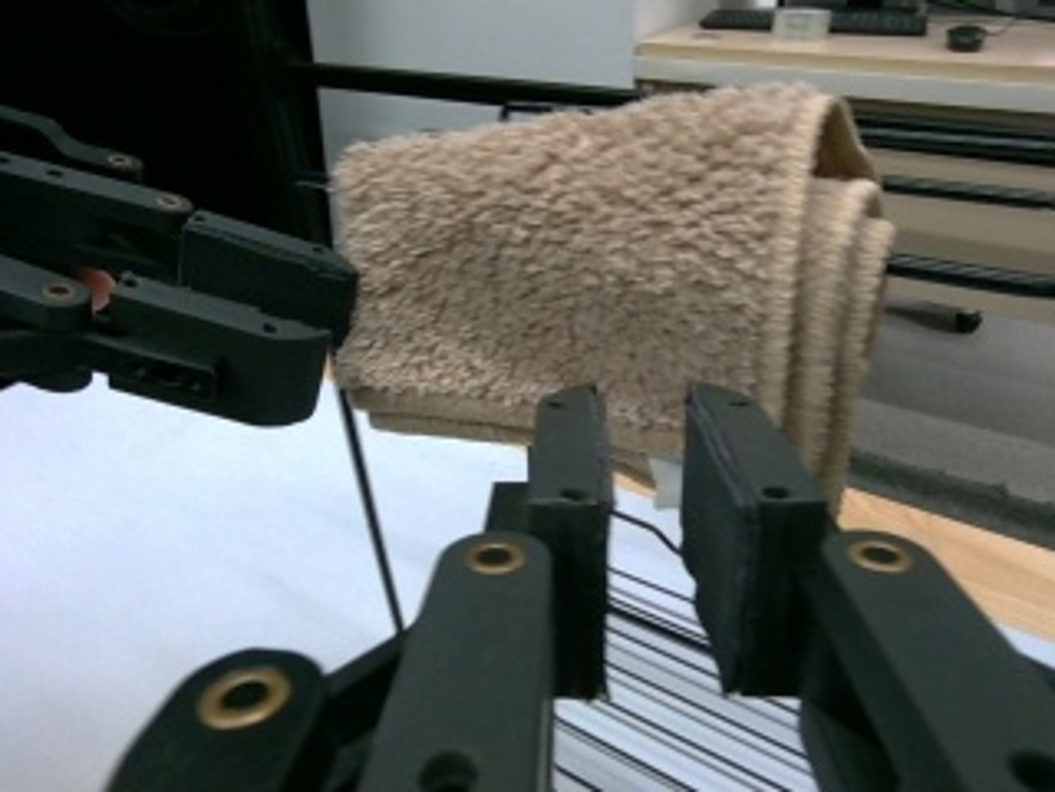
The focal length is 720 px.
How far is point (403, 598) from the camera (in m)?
0.406
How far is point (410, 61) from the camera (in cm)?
155.0
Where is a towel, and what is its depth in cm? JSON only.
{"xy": [634, 249], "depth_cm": 15.0}
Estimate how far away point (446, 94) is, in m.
1.250
